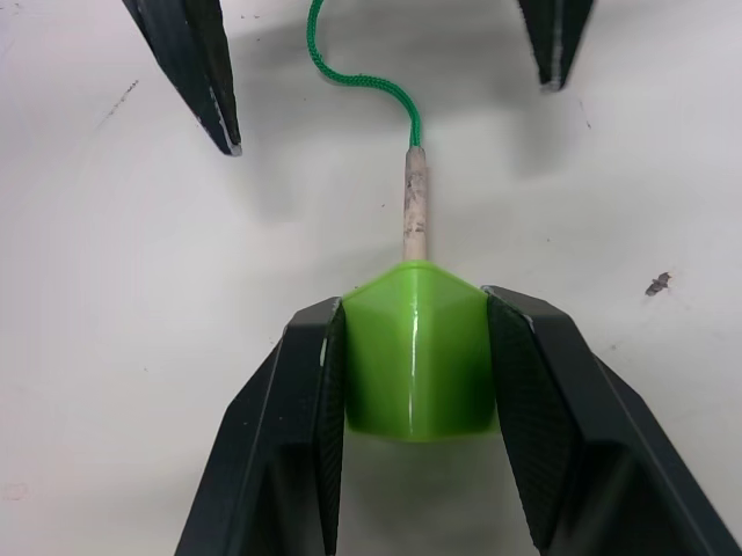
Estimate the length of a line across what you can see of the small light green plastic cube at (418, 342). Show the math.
Physical span: about 3.3 cm
Edges: (416, 260), (421, 441)
Apparent span = sqrt((421 - 416)^2 + (441 - 260)^2) = 181 px
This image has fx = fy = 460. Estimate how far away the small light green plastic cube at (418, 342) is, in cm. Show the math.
Depth = focal length * physical span / apparent span = 460 * 3.3 / 181 = 8.4 cm
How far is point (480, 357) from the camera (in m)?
0.09
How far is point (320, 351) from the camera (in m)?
0.07
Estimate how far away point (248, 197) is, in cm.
11.6
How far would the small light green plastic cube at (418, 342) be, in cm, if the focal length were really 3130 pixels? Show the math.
Depth = focal length * physical span / apparent span = 3130 * 3.3 / 181 = 57.1 cm
